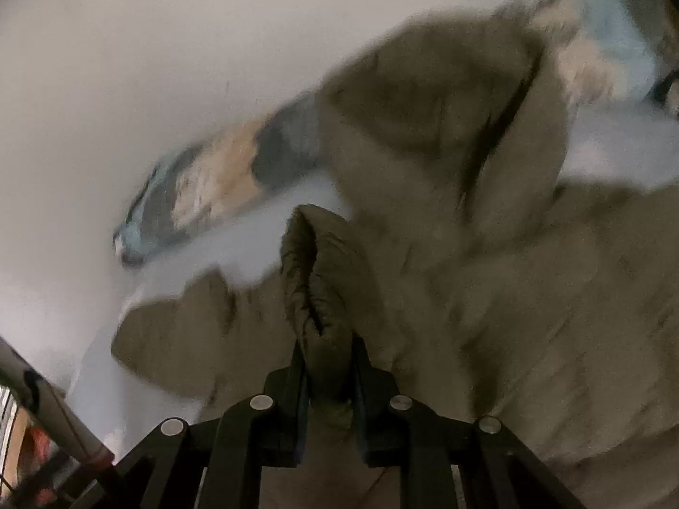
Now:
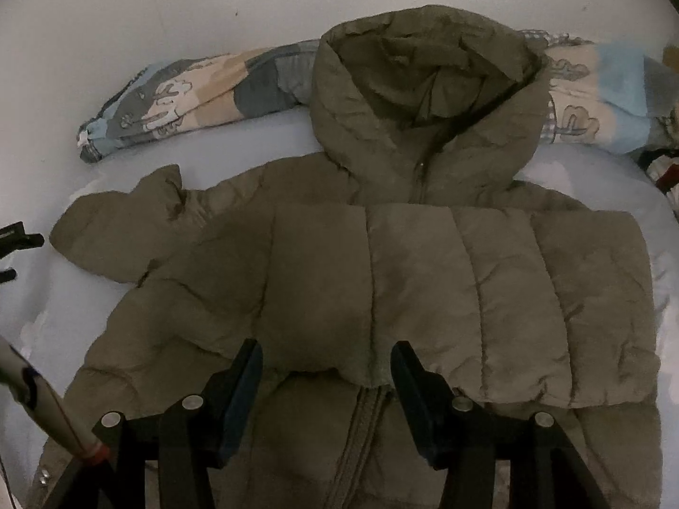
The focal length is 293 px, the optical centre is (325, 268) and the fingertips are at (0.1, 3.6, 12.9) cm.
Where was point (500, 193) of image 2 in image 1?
[549, 209]
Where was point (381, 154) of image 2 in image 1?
[416, 207]
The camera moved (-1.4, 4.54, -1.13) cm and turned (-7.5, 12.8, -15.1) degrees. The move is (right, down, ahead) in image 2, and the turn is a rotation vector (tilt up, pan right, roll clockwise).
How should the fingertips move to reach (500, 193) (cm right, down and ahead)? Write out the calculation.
Match in image 1: (549, 209)
Lens distortion: too large to triangulate
Estimated depth ~ 27.2 cm
Right of the camera ~ 19.2 cm
Down from the camera ~ -8.3 cm
Offset = (right, down, depth) - fingertips = (19.2, -8.3, 27.2) - (0.1, 3.6, 12.9) = (19.1, -11.9, 14.3) cm
Would closing now pinch that exact spot? no
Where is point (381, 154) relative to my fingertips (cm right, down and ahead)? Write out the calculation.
Match in image 1: (416, 207)
Lens distortion: too large to triangulate
Estimated depth ~ 31.7 cm
Right of the camera ~ 6.5 cm
Down from the camera ~ -13.2 cm
Offset = (right, down, depth) - fingertips = (6.5, -13.2, 31.7) - (0.1, 3.6, 12.9) = (6.4, -16.8, 18.8) cm
Would closing now pinch that exact spot? no
